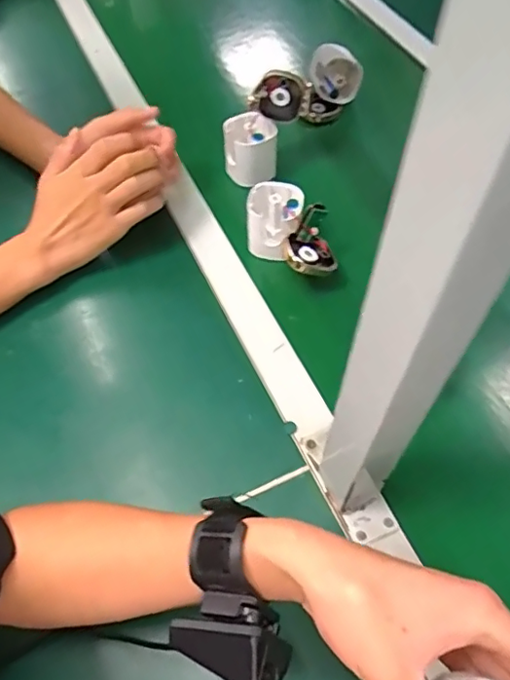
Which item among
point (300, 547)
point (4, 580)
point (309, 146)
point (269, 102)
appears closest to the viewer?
point (300, 547)

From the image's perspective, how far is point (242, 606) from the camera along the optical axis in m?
0.297

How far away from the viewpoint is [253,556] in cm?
28.9

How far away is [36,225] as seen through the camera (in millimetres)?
552

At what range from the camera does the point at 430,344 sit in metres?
0.242

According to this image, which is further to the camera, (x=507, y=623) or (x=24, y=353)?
(x=24, y=353)

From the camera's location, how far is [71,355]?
21.36 inches

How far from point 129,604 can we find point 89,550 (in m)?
0.042

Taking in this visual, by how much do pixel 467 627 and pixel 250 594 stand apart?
0.363 feet

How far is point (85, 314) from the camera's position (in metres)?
0.566

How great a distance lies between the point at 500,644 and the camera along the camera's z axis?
9.92 inches

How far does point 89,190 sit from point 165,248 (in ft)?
0.334

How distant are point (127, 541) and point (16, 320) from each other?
314 millimetres

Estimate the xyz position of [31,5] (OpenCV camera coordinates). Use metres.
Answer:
(-0.368, -0.551, 0.898)

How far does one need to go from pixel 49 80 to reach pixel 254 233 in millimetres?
481

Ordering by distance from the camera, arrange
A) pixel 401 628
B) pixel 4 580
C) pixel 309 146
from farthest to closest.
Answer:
pixel 309 146
pixel 4 580
pixel 401 628

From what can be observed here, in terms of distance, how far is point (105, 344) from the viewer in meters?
0.555

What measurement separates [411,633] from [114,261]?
0.465 m

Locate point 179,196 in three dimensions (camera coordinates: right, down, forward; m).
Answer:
(-0.086, -0.164, 0.621)

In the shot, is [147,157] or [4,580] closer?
[4,580]

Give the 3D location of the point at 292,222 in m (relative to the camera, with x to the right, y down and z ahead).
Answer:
(0.039, -0.121, 0.562)

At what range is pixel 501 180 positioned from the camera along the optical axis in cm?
15.9

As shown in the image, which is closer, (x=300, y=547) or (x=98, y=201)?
(x=300, y=547)
